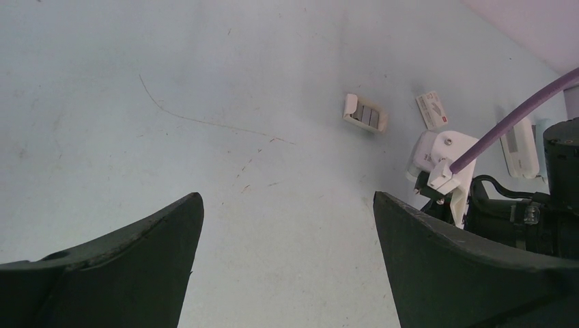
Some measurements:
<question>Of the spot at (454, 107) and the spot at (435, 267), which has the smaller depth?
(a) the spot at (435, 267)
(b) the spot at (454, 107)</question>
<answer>a</answer>
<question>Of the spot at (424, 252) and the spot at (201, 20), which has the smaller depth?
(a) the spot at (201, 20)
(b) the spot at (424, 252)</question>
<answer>b</answer>
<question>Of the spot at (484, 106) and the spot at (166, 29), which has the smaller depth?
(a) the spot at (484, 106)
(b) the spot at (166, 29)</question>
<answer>b</answer>
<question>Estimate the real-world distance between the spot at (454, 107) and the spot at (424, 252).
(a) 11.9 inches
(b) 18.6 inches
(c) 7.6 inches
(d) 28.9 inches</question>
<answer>b</answer>
